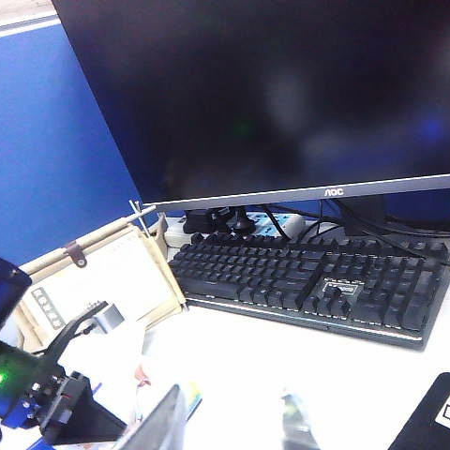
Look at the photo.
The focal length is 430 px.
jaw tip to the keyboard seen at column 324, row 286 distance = 438 mm
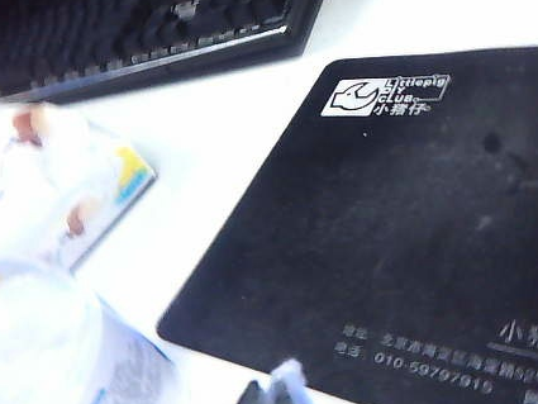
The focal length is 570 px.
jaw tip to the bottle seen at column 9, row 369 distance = 116 mm
